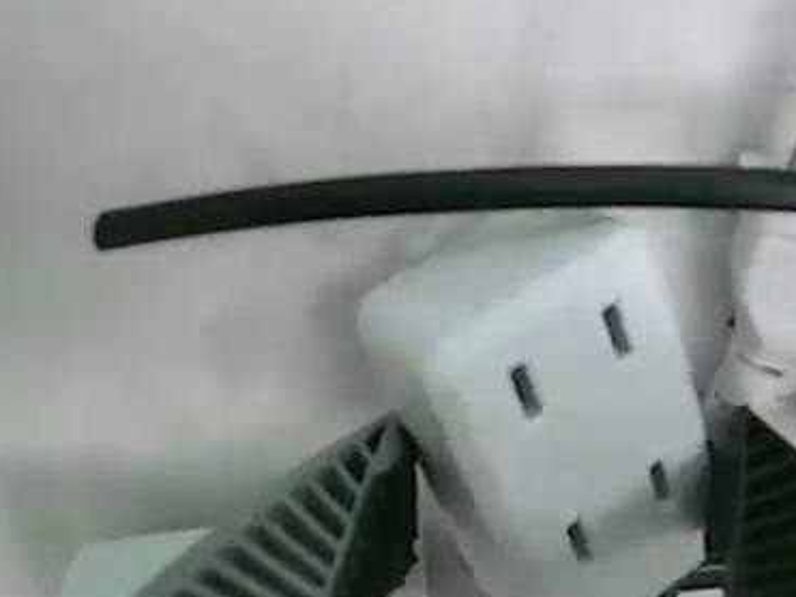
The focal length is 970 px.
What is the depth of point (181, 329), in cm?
12.7
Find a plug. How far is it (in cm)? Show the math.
Pixel: (528, 359)
Edges: (432, 484), (685, 363)
Size in the image = sqrt((685 - 432)**2 + (484 - 363)**2) = 280 px
Physical size ~ 3.4 cm
Depth = focal length * physical size / size in the image = 970 * 3.4 / 280 = 11.8 cm
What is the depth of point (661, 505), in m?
0.12
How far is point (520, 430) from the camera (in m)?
0.11
